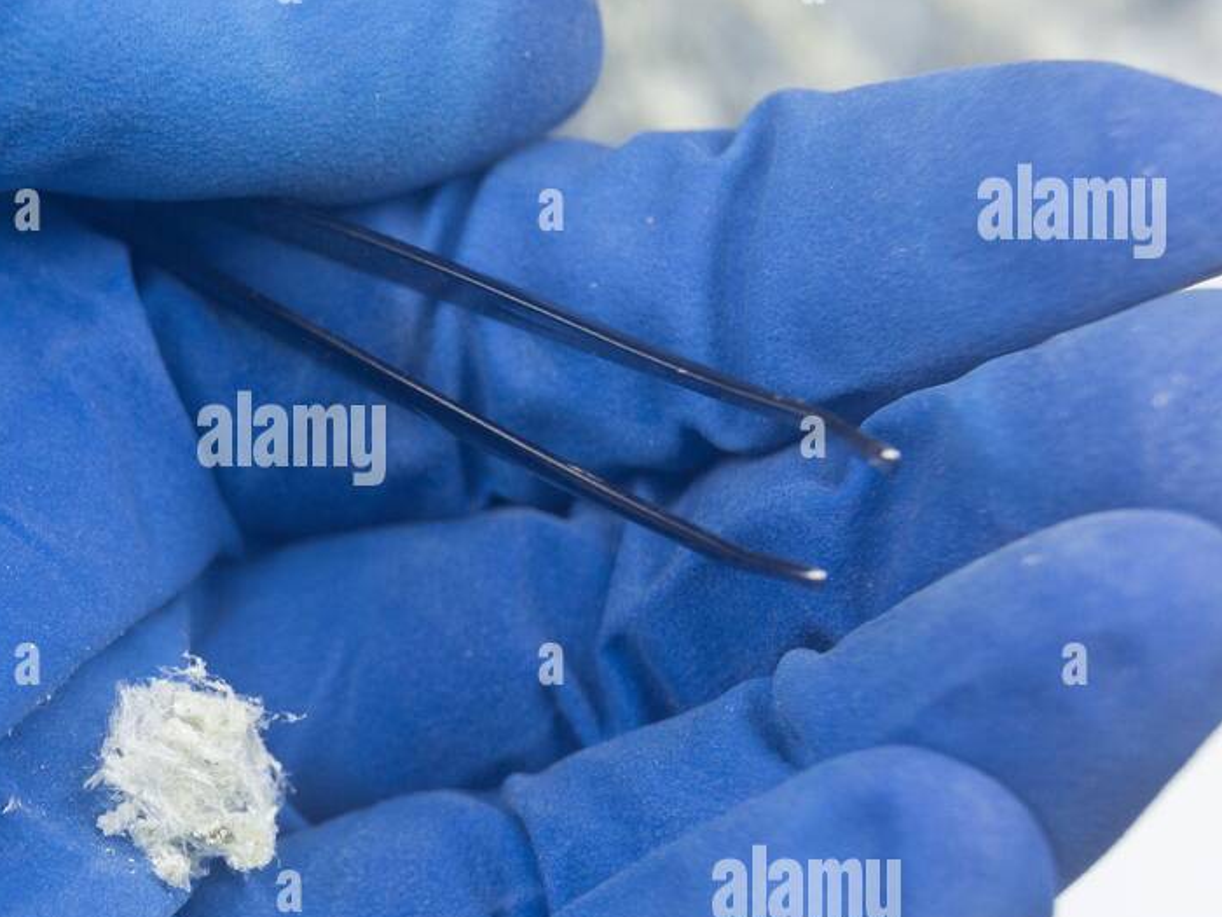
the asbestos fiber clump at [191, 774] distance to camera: 0.18 m
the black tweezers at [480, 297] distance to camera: 0.19 m
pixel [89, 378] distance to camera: 0.19 m
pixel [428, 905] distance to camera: 0.18 m
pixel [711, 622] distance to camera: 0.18 m
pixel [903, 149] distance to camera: 0.18 m
